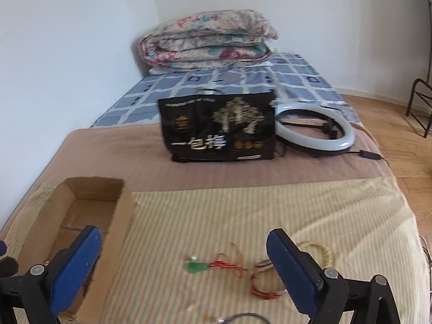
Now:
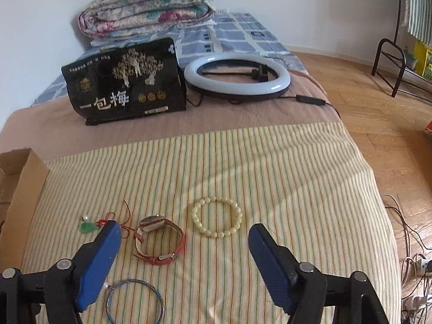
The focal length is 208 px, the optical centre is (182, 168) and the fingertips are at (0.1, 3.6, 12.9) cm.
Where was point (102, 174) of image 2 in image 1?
[204, 215]
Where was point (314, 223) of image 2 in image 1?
[378, 261]
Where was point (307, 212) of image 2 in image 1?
[373, 253]
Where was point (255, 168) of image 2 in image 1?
[338, 217]
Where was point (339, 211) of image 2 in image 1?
[393, 251]
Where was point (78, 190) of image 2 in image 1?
[179, 229]
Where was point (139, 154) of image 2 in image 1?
[241, 200]
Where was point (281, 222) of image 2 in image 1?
[356, 260]
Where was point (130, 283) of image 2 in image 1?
[244, 317]
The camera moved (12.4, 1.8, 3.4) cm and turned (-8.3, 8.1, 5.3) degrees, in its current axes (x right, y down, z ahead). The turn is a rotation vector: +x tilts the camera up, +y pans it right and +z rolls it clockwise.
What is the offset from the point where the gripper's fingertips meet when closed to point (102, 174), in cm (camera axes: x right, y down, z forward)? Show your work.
In image 1: (204, 215)
Lens distortion: too large to triangulate
Depth: about 32.1 cm
Right of the camera: about -13.0 cm
Down from the camera: about 1.0 cm
Offset = (right, down, depth) - fingertips = (-13.0, 1.0, 32.1) - (0.1, 3.6, 12.9) = (-13.1, -2.6, 19.2) cm
Between the fingers? no
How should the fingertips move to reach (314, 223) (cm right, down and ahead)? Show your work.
In image 1: (378, 261)
Lens distortion: too large to triangulate
Depth: about 21.5 cm
Right of the camera: about 16.7 cm
Down from the camera: about 7.0 cm
Offset = (right, down, depth) - fingertips = (16.7, 7.0, 21.5) - (0.1, 3.6, 12.9) = (16.6, 3.4, 8.6) cm
Between the fingers? no
